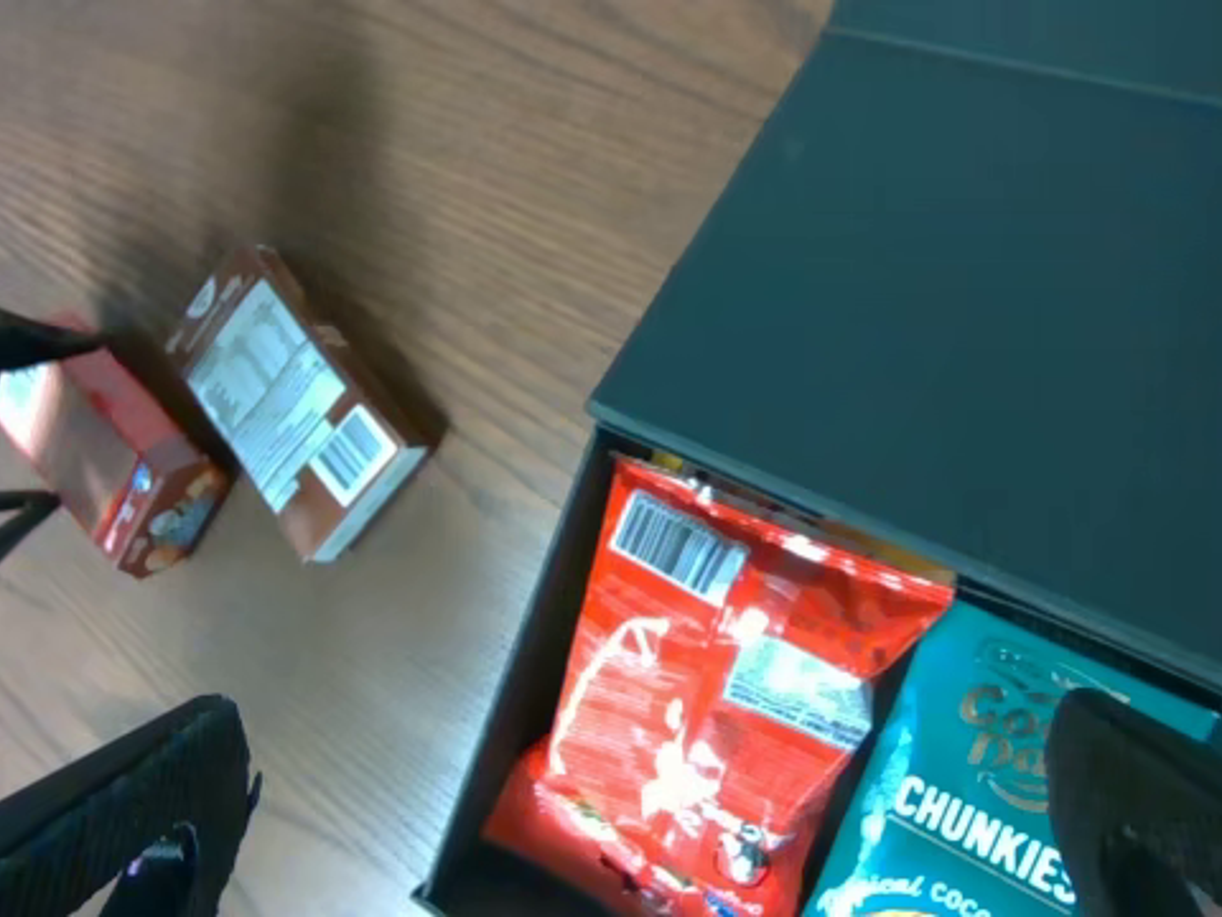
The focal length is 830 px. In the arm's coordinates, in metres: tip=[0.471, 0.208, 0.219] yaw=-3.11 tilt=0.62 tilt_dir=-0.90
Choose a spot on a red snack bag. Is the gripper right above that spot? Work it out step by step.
Red snack bag: at (747, 622)
Where the gripper would land: (849, 604)
Gap right in the image ≈ -0.030 m
Gap up in the image ≈ -0.007 m
Image right, in the arm's axes = (cos(yaw), sin(yaw)) = (cos(-3.11), sin(-3.11)) = (-1.000, -0.032)
Image up, in the arm's axes = (-sin(yaw), cos(yaw)) = (0.032, -1.000)
Move = gap right * image right + gap up * image up = -0.030 * (-1.000, -0.032) + (-0.007) * (0.032, -1.000) = (0.030, 0.008) m
Target = tip + move = (0.471, 0.208) + (0.030, 0.008) = (0.501, 0.216) m
Length of the move = sqrt(0.030^2 + 0.008^2) = 0.031 m
Lined up (within 0.02 m)? 0.031 >= 0.02, so no
